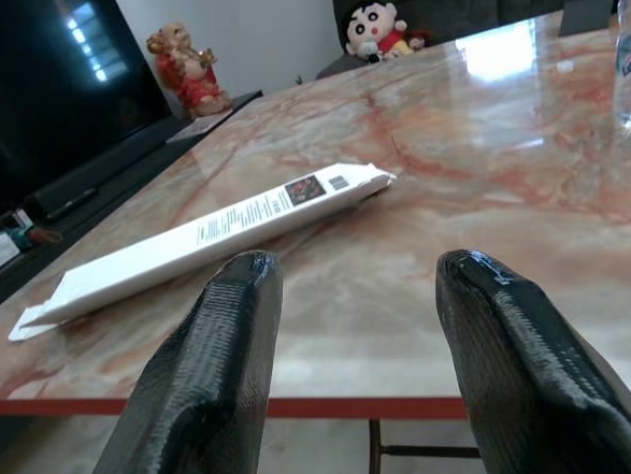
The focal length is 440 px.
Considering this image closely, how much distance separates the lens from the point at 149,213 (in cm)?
56.8

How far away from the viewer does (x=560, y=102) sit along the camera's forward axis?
42.9 cm

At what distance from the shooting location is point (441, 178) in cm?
37.2

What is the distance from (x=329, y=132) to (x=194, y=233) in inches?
12.17

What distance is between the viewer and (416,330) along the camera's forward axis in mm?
234

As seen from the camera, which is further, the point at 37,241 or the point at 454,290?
the point at 37,241

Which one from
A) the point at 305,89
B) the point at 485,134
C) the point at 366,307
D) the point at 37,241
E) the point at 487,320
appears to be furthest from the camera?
the point at 37,241

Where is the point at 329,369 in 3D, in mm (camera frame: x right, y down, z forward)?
(8, 71, 232)

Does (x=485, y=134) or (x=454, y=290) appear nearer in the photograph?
(x=454, y=290)

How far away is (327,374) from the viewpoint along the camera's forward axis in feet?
0.75

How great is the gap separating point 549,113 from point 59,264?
0.57m

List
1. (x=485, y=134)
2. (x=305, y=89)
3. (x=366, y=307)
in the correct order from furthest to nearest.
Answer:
1. (x=305, y=89)
2. (x=485, y=134)
3. (x=366, y=307)

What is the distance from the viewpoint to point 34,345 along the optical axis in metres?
0.36

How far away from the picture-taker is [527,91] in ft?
1.58

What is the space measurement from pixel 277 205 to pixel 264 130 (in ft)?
1.40

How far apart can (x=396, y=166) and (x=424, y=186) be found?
64 millimetres

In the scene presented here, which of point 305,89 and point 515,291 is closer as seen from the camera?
point 515,291

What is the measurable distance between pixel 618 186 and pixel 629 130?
0.300ft

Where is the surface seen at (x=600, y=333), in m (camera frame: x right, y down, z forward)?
(0.132, 0.045, 0.194)

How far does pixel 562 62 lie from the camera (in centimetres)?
53.3

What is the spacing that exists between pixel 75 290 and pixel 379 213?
0.816ft

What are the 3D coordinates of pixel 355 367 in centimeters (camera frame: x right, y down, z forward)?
(2.1, 6.9, 22.7)

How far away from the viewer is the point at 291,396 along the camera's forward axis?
22.5cm
